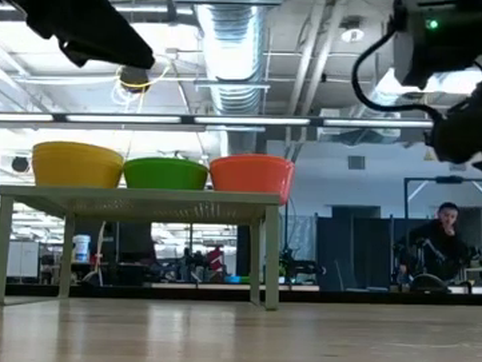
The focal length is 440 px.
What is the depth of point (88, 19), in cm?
33.9
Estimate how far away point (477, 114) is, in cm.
32.9
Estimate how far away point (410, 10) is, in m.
0.376
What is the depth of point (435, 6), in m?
0.379
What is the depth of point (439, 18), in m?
0.369
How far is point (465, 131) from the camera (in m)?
0.337
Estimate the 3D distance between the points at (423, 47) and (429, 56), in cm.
1.0
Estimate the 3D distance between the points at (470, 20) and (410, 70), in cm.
5.8
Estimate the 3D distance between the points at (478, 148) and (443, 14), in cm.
14.0
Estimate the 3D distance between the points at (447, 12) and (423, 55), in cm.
3.8
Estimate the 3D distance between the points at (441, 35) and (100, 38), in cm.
28.1
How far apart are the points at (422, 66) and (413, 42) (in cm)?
2.6
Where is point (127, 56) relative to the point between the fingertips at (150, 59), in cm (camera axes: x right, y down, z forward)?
-2.1, -0.5, 0.8
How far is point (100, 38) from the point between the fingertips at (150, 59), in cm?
4.3
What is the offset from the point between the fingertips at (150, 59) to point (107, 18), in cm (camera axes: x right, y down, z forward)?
-2.8, -2.1, -2.7
